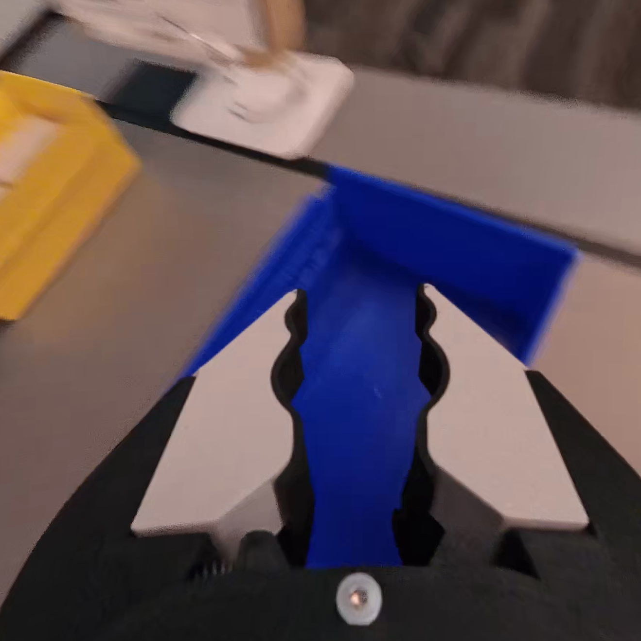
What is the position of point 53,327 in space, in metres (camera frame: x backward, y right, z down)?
(-0.520, -0.318, 0.009)

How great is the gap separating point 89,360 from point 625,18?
6.399 feet

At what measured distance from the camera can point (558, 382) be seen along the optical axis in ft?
1.027

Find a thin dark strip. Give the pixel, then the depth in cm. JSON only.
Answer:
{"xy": [631, 259], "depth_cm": 33.1}

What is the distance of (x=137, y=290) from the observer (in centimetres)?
50.2

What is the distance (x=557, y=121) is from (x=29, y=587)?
20.92 inches

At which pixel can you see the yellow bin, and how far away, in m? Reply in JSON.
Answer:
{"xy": [65, 212], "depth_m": 0.536}

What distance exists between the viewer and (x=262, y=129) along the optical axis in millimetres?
542

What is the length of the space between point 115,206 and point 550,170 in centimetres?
54.9

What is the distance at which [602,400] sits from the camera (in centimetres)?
29.7

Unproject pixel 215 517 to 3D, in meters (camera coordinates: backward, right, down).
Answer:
(-0.065, -0.016, 0.032)

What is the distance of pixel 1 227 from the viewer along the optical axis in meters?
0.482

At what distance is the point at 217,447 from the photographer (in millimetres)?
78

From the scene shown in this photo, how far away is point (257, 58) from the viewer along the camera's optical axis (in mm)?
382

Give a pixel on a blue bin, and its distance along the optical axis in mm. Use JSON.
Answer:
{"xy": [454, 242], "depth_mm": 322}

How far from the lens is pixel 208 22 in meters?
0.383

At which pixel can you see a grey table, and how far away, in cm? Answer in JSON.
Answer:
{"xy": [605, 365], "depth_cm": 30.6}

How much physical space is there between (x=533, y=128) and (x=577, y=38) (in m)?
1.408
